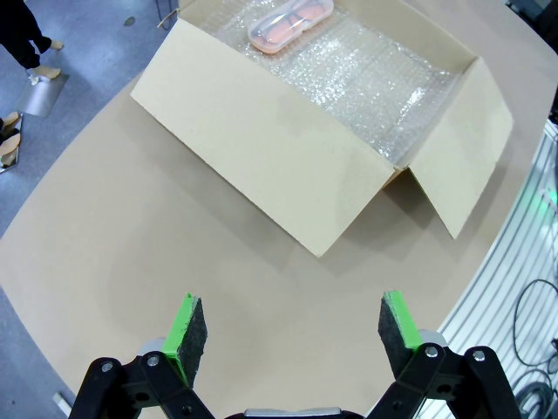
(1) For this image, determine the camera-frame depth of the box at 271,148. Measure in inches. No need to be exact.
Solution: ~14 inches
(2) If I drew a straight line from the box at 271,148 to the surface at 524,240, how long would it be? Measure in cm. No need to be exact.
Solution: ~60 centimeters
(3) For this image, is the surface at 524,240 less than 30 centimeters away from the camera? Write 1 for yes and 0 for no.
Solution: 0
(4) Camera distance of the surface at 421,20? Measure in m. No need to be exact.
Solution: ~0.38 meters
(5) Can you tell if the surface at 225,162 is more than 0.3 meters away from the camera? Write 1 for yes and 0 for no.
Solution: 1
